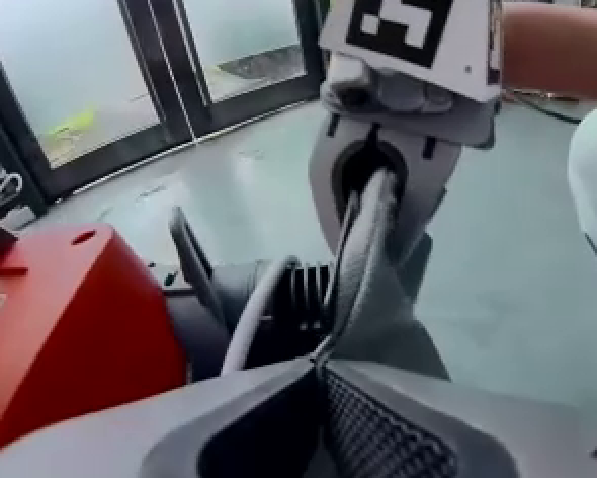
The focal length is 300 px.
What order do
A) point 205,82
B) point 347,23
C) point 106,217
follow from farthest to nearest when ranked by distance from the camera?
1. point 205,82
2. point 106,217
3. point 347,23

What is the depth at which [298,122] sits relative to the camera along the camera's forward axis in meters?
1.368

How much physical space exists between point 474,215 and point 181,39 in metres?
1.348

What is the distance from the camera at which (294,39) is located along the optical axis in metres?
1.388

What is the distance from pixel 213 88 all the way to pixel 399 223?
143.8 centimetres

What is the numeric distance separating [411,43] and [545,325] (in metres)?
0.608

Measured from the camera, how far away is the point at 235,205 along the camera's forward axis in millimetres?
963

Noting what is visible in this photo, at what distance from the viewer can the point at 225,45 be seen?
4.148 ft

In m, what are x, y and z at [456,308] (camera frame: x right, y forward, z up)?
(0.310, 0.554, -0.142)

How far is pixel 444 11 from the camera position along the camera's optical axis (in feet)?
0.371

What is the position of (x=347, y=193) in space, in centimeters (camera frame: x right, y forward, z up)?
(3.4, 20.9, 3.2)

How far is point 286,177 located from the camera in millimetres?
1034

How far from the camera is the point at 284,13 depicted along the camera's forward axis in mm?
1297

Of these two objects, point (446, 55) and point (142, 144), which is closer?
point (446, 55)

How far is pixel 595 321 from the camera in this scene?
447 millimetres

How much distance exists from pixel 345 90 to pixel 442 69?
2.31 inches

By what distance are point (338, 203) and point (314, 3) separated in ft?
5.289

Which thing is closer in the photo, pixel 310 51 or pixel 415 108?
pixel 415 108

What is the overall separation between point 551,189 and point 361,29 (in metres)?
0.934

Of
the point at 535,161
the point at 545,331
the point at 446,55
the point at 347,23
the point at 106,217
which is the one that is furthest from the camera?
the point at 106,217

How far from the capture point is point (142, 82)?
118.3 centimetres

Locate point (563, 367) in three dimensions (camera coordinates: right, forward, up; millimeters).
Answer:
(465, 413, -238)
